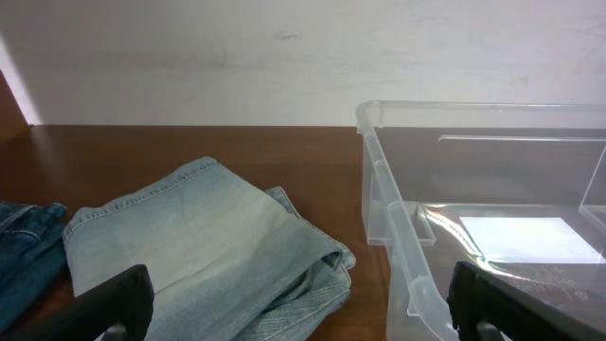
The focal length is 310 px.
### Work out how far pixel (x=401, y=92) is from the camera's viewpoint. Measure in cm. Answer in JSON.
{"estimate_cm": 58.3}

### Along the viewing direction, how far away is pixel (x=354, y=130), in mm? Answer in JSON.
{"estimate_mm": 599}

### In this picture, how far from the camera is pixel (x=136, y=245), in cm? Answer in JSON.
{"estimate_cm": 29.4}

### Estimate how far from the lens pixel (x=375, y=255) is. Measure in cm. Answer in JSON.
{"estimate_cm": 32.7}

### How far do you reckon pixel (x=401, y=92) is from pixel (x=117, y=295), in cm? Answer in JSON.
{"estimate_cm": 58.5}

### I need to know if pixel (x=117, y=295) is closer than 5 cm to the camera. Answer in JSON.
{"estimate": false}

